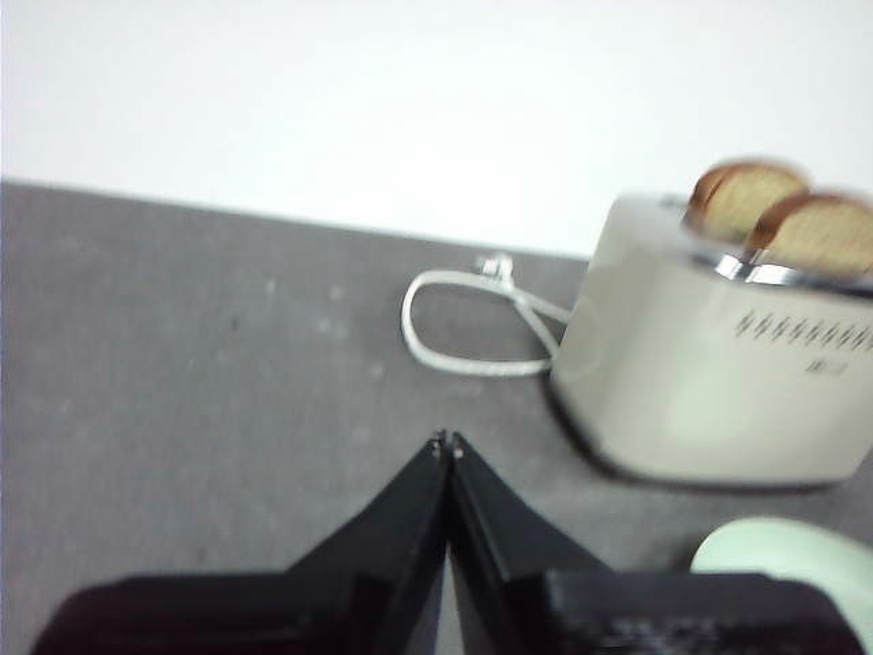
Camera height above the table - 278 millimeters
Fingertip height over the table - 195 millimeters
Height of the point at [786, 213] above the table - 211 millimeters
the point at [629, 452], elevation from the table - 30 millimeters
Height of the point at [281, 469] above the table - 0 millimeters
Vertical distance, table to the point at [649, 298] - 140 millimeters
